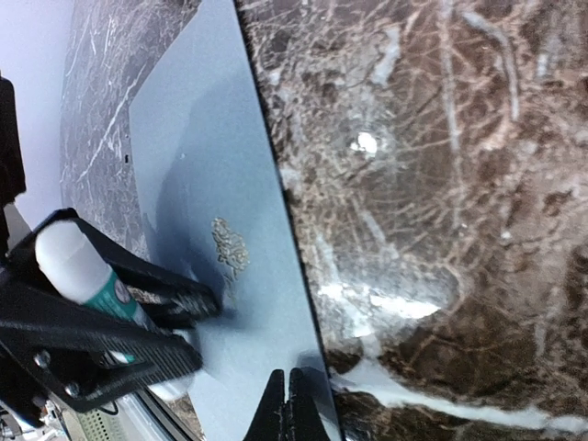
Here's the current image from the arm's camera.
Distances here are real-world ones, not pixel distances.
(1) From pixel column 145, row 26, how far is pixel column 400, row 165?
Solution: I get 18.9 cm.
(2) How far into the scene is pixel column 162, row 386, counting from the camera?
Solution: Approximately 11.7 cm.
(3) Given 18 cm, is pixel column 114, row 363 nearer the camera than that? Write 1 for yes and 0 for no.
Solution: 1
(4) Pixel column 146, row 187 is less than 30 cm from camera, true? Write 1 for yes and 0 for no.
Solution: 1
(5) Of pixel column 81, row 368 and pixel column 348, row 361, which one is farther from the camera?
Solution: Pixel column 81, row 368 is deeper.
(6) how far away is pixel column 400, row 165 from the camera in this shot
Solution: 6.7 cm or so.
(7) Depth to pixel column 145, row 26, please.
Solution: Approximately 16.3 cm.
